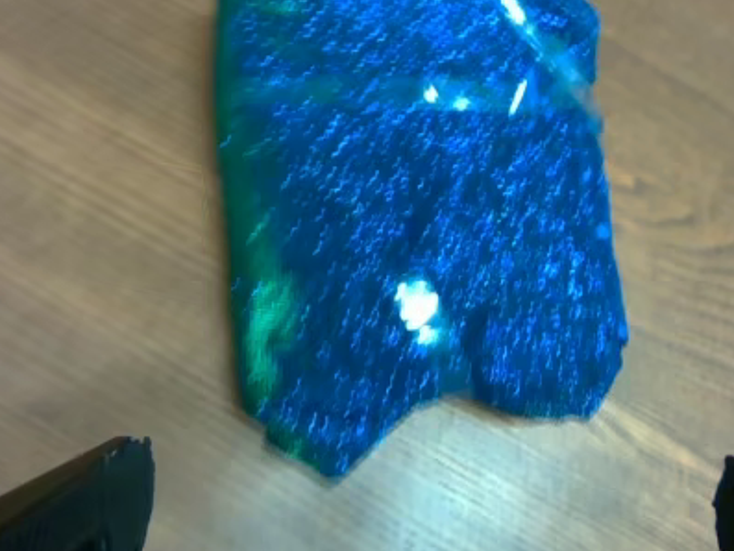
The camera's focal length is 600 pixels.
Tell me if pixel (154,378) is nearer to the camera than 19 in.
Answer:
Yes.
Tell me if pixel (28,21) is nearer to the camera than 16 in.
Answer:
Yes.
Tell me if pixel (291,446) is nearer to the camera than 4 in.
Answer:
No.
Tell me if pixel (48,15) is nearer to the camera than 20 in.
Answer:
Yes.
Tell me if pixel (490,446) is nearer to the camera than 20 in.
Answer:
Yes.
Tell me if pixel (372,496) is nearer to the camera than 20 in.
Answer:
Yes.
